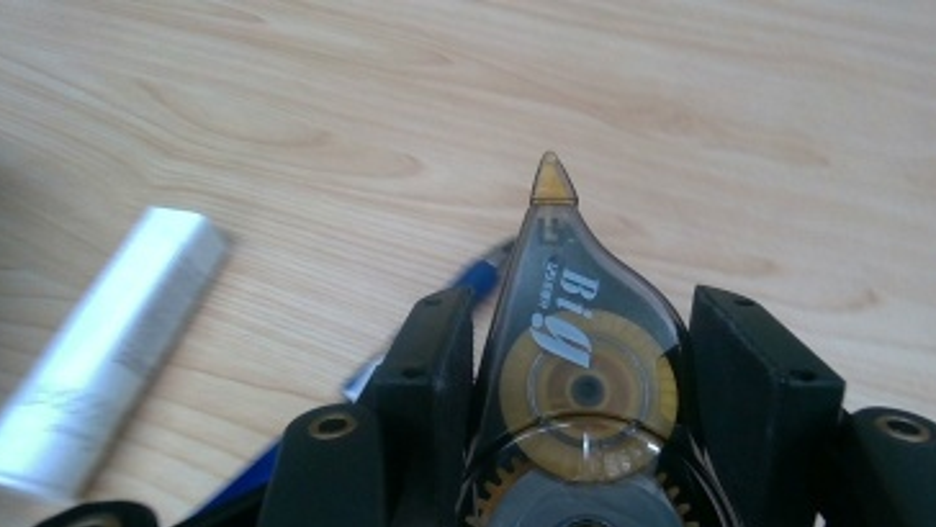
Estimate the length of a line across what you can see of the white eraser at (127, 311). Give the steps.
Actual size ≈ 8.6 cm
Edges: (18, 486), (189, 214)
Apparent size = sqrt((189 - 18)^2 + (486 - 214)^2) = 321 px
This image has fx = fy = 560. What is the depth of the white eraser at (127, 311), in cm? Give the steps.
Distance = focal length * actual size / apparent size = 560 * 8.6 / 321 = 15.0 cm
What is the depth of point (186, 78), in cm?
24.5
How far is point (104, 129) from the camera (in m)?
0.228
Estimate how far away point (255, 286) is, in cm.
18.7
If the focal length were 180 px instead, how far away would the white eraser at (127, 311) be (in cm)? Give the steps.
Distance = focal length * actual size / apparent size = 180 * 8.6 / 321 = 4.8 cm
